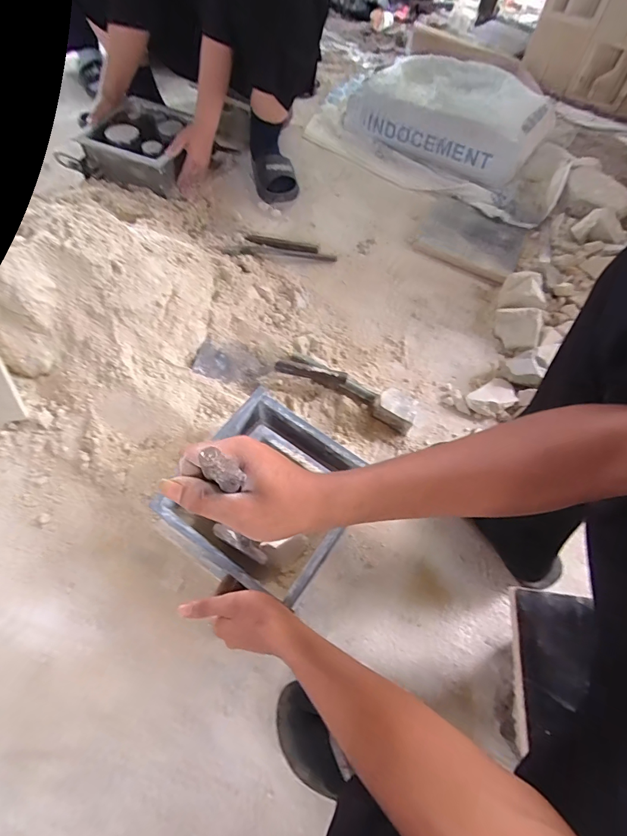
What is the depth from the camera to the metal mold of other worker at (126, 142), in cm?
96.5
